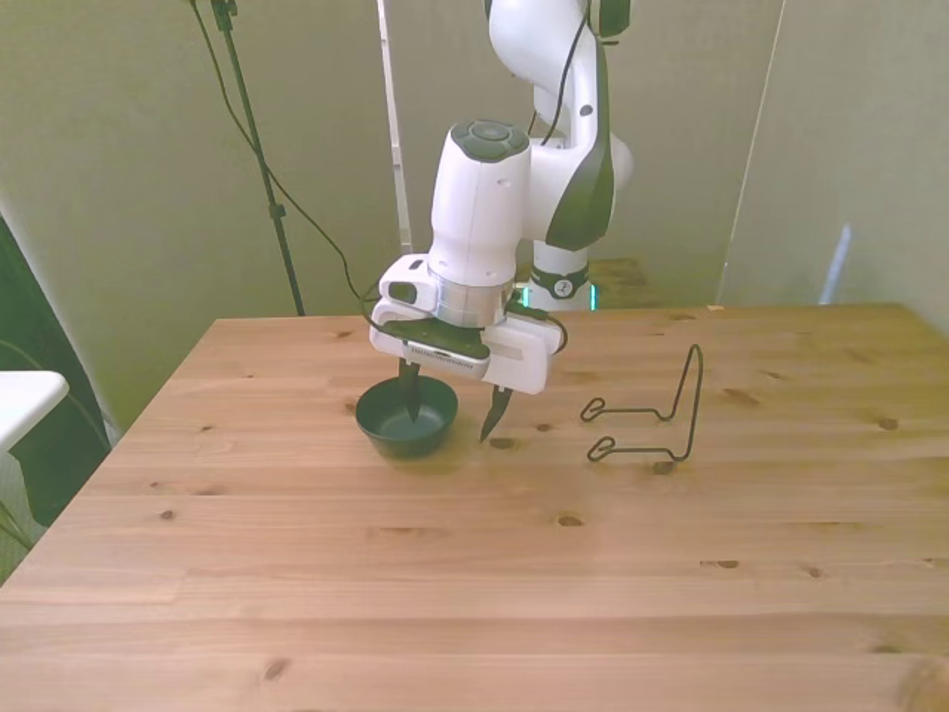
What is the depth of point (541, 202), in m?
0.569
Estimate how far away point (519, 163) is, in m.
0.491
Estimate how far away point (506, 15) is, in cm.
64.8
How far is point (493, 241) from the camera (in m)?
0.515
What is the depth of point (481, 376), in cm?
62.2
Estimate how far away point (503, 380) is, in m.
0.617
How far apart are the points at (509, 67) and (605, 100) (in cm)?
14.4
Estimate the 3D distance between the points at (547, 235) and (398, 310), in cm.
17.1
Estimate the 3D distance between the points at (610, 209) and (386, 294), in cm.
23.7
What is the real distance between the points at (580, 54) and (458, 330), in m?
0.328
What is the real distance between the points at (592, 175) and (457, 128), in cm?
14.4
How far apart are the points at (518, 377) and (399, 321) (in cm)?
13.8
